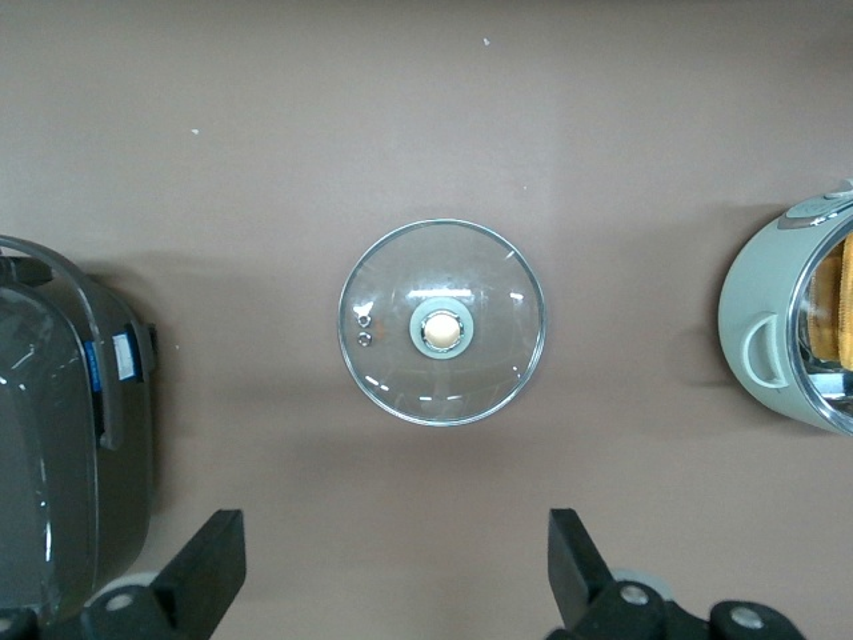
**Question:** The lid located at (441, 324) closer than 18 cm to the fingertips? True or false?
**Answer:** false

